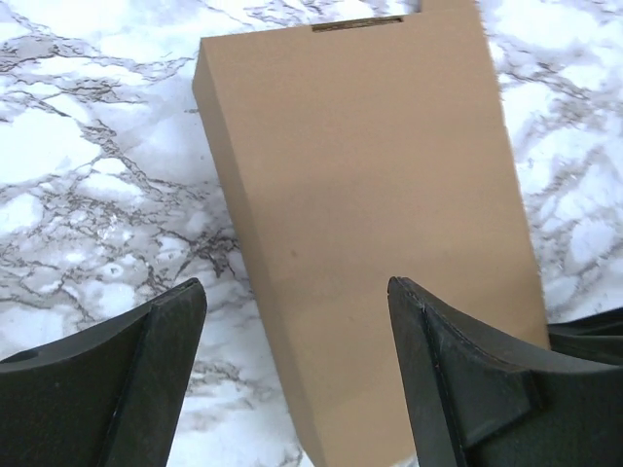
Which one's nearer, the spot at pixel (163, 393) or the spot at pixel (56, 125)?
=> The spot at pixel (163, 393)
Which is closer to where the photo was taken from, the spot at pixel (590, 271) or the spot at pixel (377, 69)?
=> The spot at pixel (377, 69)
Camera-to-spot at pixel (332, 16) range? No need to be exact. Write numbers in words.
=> Two hundred seventy-nine millimetres
What's the distance to the spot at pixel (538, 381) from the camera position? No need to be exact. Write numbers in words.
=> Fifty-two millimetres
What is the distance between the spot at pixel (332, 16) and the spot at pixel (56, 125), measured point to point? No need to be exact. Write numbers in words.
=> One hundred ninety-nine millimetres
Along the viewing direction, how far away is the spot at pixel (370, 324)? No need to be exact. Write numbers in words.
=> Two hundred twenty millimetres
What's the as-the-crow-flies distance from the spot at pixel (370, 324) to the spot at pixel (163, 393)? No need to be exact. Write numbers in words.
=> One hundred thirty-six millimetres
